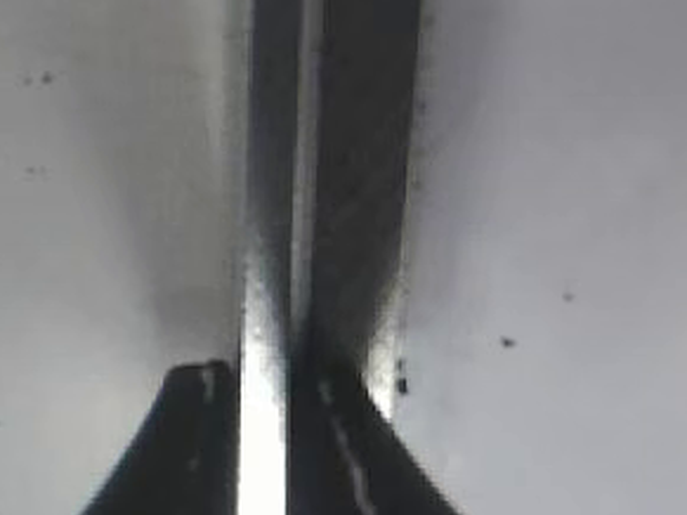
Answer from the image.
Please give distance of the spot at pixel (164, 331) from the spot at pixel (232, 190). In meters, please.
The spot at pixel (232, 190) lies at a distance from the spot at pixel (164, 331) of about 0.019m.

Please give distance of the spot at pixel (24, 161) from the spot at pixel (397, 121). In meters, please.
The spot at pixel (397, 121) lies at a distance from the spot at pixel (24, 161) of about 0.039m.

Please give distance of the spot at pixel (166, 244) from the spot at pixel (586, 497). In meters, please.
The spot at pixel (586, 497) lies at a distance from the spot at pixel (166, 244) of about 0.058m.

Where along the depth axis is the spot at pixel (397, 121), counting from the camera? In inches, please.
In camera coordinates, the spot at pixel (397, 121) has a depth of 4.7in.

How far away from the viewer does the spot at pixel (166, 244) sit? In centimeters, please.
Looking through the camera, the spot at pixel (166, 244) is about 12.5cm away.

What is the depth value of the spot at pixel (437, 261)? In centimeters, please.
From the lens, the spot at pixel (437, 261) is about 12.7cm away.

